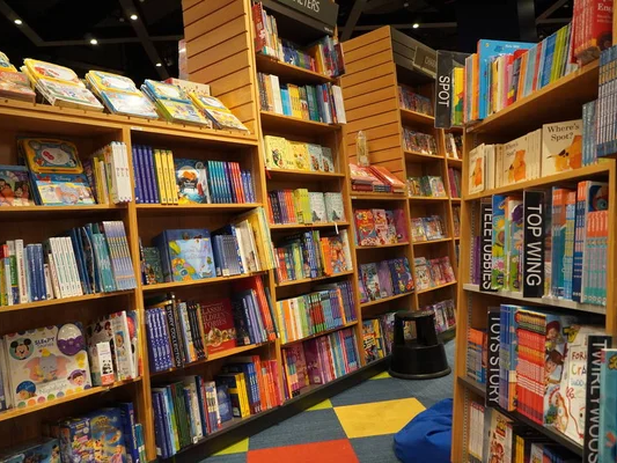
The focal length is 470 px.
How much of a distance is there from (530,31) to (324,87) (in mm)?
3088

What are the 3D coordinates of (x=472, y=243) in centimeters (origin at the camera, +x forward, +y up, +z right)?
(214, -5, 74)

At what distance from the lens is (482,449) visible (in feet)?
6.70

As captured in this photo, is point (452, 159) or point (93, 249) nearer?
point (93, 249)

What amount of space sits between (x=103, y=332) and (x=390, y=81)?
336 cm

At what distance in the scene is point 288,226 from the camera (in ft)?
10.3

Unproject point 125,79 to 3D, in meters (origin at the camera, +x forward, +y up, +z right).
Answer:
(2.51, 0.81, -0.97)

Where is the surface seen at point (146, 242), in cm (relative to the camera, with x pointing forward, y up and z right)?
(264, -6, -91)

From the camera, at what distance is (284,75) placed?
137 inches

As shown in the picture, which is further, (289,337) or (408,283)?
(408,283)

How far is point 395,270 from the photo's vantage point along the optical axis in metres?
4.21

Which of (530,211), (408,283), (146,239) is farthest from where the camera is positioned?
(408,283)

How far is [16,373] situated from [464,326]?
193 cm

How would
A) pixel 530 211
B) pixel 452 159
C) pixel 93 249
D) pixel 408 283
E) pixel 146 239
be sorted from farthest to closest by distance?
pixel 452 159 > pixel 408 283 > pixel 146 239 > pixel 93 249 > pixel 530 211

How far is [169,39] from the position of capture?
7.18 meters

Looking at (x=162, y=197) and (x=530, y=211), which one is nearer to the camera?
(x=530, y=211)

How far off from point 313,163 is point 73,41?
521cm

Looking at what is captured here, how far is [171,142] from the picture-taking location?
2753 mm

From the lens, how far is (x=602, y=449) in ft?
3.96

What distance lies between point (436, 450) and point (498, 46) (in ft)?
6.01

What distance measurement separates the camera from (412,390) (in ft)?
11.1

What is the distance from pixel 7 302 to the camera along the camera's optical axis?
1852 millimetres

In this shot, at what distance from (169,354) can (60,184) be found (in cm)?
96
